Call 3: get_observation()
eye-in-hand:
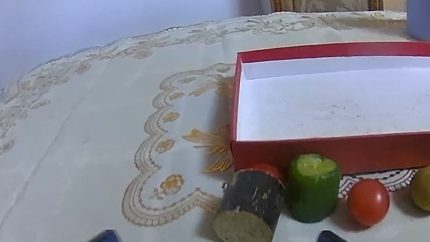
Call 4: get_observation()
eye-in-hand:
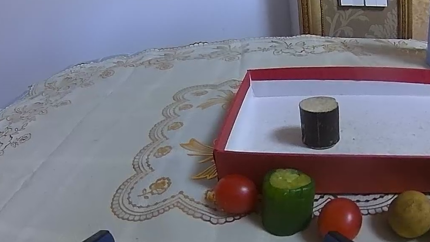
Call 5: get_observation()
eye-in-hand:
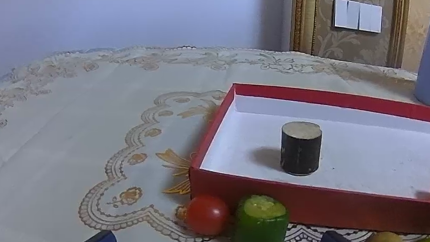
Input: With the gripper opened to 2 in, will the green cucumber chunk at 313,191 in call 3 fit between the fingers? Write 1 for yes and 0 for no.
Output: 1
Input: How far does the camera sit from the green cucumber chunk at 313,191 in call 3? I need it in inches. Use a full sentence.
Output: The photo places the green cucumber chunk at 313,191 in call 3 at a depth of 6.8 in.
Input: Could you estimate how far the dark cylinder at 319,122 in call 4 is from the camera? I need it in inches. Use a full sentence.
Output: From where the picture was taken, the dark cylinder at 319,122 in call 4 is about 9.6 in away.
